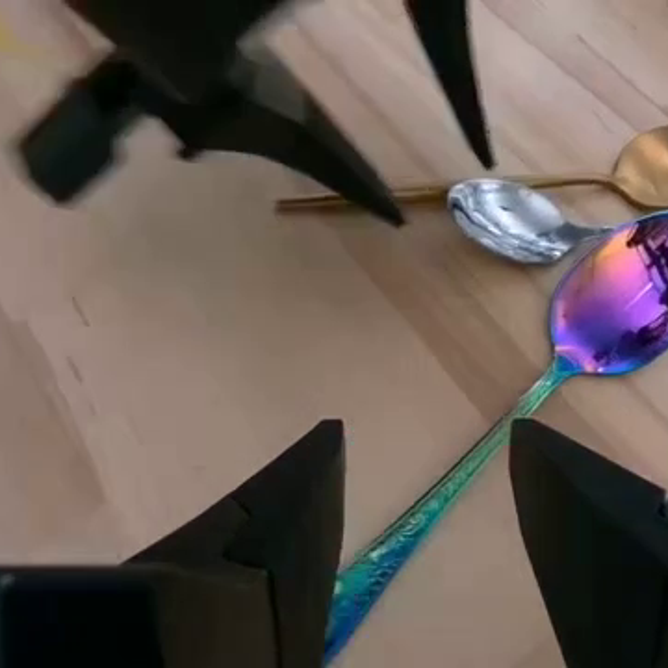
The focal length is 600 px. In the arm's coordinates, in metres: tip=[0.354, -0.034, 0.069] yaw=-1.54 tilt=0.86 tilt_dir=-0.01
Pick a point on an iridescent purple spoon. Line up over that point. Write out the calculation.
Iridescent purple spoon: pixel (629, 294)
Where the gripper would land: (400, 530)
Offset right in the picture ≈ 0.077 m
Offset up in the picture ≈ 0.076 m
Picture right, in the arm's axes = (cos(yaw), sin(yaw)) = (cos(-1.54), sin(-1.54)) = (0.031, -1.000)
Picture up, in the arm's axes = (-sin(yaw), cos(yaw)) = (1.000, 0.031)
Move = offset right · picture right + offset up · picture up = 0.077 · (0.031, -1.000) + 0.076 · (1.000, 0.031) = (0.078, -0.075) m
Target = tip + move = (0.354, -0.034) + (0.078, -0.075) = (0.432, -0.109) m
Distance to move = √(0.078² + (-0.075)²) = 0.108 m
Lined up already (within 0.02 m)? 0.108 ≥ 0.02, so no
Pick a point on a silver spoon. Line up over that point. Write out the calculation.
Silver spoon: pixel (505, 214)
Where the gripper would land: (400, 530)
Offset right in the picture ≈ 0.039 m
Offset up in the picture ≈ 0.113 m
Picture right, in the arm's axes = (cos(yaw), sin(yaw)) = (cos(-1.54), sin(-1.54)) = (0.031, -1.000)
Picture up, in the arm's axes = (-sin(yaw), cos(yaw)) = (1.000, 0.031)
Move = offset right · picture right + offset up · picture up = 0.039 · (0.031, -1.000) + 0.113 · (1.000, 0.031) = (0.114, -0.035) m
Target = tip + move = (0.354, -0.034) + (0.114, -0.035) = (0.468, -0.069) m
Distance to move = √(0.114² + (-0.035)²) = 0.119 m
Lined up already (within 0.02 m)? 0.119 ≥ 0.02, so no
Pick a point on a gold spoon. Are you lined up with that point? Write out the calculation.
Gold spoon: pixel (667, 175)
Where the gripper would land: (400, 530)
Offset right in the picture ≈ 0.117 m
Offset up in the picture ≈ 0.149 m
Picture right, in the arm's axes = (cos(yaw), sin(yaw)) = (cos(-1.54), sin(-1.54)) = (0.031, -1.000)
Picture up, in the arm's axes = (-sin(yaw), cos(yaw)) = (1.000, 0.031)
Move = offset right · picture right + offset up · picture up = 0.117 · (0.031, -1.000) + 0.149 · (1.000, 0.031) = (0.153, -0.112) m
Target = tip + move = (0.354, -0.034) + (0.153, -0.112) = (0.507, -0.146) m
Distance to move = √(0.153² + (-0.112)²) = 0.190 m
Lined up (within 0.02 m)? 0.190 ≥ 0.02, so no
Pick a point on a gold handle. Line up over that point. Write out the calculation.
Gold handle: pixel (418, 193)
Where the gripper would land: (400, 530)
Offset right in the picture ≈ 0.008 m
Offset up in the picture ≈ 0.131 m
Picture right, in the arm's axes = (cos(yaw), sin(yaw)) = (cos(-1.54), sin(-1.54)) = (0.031, -1.000)
Picture up, in the arm's axes = (-sin(yaw), cos(yaw)) = (1.000, 0.031)
Move = offset right · picture right + offset up · picture up = 0.008 · (0.031, -1.000) + 0.131 · (1.000, 0.031) = (0.131, -0.004) m
Target = tip + move = (0.354, -0.034) + (0.131, -0.004) = (0.485, -0.038) m
Distance to move = √(0.131² + (-0.004)²) = 0.131 m
Lined up already (within 0.02 m)? 0.131 ≥ 0.02, so no
